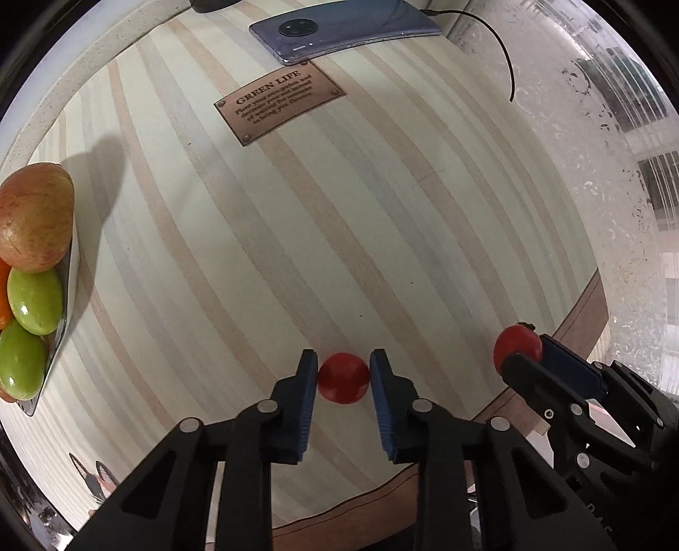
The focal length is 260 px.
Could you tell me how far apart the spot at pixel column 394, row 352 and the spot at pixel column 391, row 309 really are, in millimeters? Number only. 26
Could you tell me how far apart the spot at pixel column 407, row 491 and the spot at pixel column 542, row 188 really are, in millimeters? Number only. 269
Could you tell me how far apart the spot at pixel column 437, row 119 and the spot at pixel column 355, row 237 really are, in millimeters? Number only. 108
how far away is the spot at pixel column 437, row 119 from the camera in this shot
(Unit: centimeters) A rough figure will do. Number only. 15
